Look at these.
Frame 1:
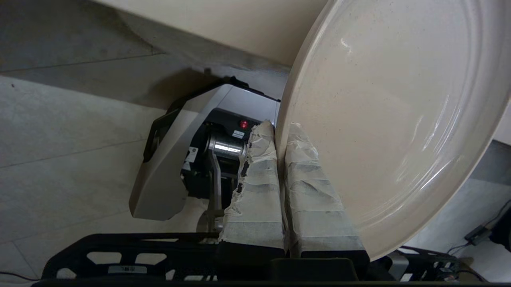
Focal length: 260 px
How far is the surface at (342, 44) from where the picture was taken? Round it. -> 0.14 m
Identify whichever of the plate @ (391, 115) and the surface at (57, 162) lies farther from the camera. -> the surface at (57, 162)
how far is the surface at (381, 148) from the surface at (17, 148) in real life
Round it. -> 1.26 m
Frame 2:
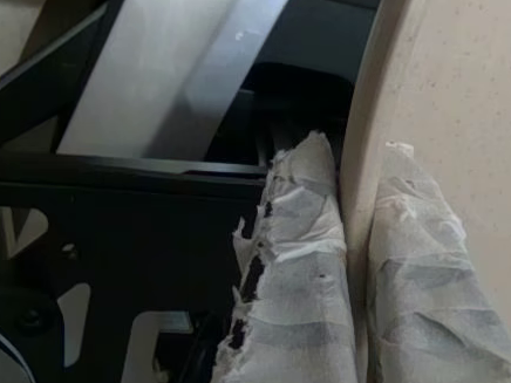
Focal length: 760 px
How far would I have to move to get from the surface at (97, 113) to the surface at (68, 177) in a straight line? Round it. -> 0.24 m
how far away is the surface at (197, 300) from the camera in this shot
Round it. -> 0.25 m
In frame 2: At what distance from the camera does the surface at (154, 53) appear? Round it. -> 0.45 m
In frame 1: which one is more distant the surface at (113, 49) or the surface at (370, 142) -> the surface at (113, 49)
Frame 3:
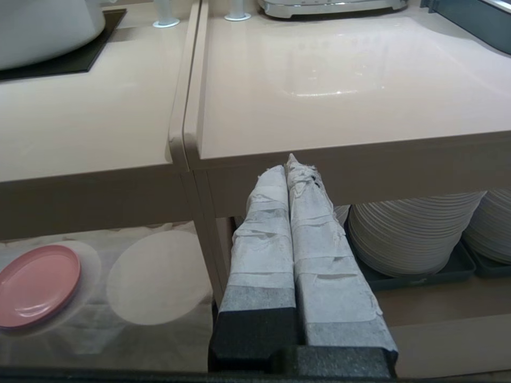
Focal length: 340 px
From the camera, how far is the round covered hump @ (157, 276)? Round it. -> 0.75 m
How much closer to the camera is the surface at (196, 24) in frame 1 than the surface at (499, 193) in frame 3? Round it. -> 0.52 m
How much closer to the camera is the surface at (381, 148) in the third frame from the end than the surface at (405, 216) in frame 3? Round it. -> 0.46 m
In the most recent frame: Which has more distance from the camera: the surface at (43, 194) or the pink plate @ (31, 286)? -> the pink plate @ (31, 286)
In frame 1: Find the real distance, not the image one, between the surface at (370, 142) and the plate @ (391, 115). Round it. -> 0.02 m
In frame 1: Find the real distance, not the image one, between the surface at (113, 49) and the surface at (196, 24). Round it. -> 0.92 m
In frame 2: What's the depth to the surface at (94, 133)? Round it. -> 0.46 m
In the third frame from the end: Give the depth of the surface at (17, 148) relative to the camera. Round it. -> 0.96 m
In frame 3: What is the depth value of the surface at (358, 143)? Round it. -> 0.36 m
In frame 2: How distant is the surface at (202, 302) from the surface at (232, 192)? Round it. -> 0.04 m
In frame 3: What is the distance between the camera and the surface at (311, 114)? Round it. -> 0.41 m
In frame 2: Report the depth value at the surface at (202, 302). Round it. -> 0.25 m
